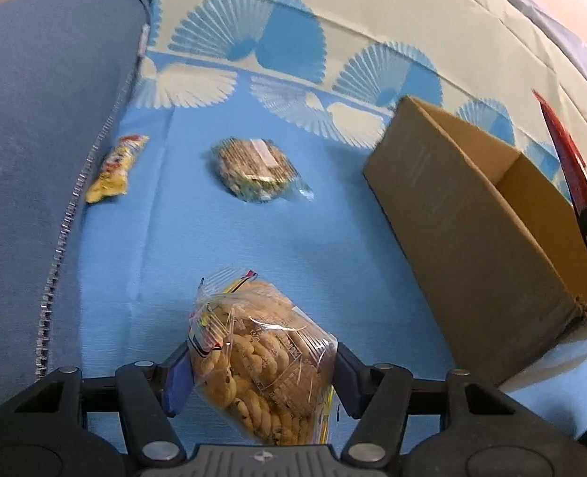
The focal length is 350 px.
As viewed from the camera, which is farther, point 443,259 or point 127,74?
point 127,74

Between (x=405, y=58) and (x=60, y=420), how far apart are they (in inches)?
29.74

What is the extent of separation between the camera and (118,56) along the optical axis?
30.2 cm

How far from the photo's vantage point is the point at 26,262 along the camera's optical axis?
13.5cm

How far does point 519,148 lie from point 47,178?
106.0cm

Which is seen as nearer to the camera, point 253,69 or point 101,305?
point 101,305

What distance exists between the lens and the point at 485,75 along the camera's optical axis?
26.96 inches

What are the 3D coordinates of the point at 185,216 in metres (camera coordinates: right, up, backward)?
(-0.096, 0.021, -0.304)

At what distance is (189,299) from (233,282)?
104 mm

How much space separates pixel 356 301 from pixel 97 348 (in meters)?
0.212

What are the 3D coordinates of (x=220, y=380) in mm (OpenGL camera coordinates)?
(-27, -53, -122)

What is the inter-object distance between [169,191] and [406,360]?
26.5 cm

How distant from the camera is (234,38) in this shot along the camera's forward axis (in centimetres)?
52.6

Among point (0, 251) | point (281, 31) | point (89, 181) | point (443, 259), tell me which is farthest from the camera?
point (281, 31)

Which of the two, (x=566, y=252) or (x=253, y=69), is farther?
(x=253, y=69)

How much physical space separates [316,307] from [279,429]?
162 mm

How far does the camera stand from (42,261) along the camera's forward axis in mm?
157

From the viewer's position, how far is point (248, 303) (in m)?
0.134

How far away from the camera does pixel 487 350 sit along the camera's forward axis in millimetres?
257

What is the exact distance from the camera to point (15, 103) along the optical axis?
122 millimetres

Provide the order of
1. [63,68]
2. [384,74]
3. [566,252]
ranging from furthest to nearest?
1. [384,74]
2. [566,252]
3. [63,68]

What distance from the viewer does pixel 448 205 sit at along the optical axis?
12.73 inches

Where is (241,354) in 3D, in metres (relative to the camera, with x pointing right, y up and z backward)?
(-0.019, -0.043, -0.125)
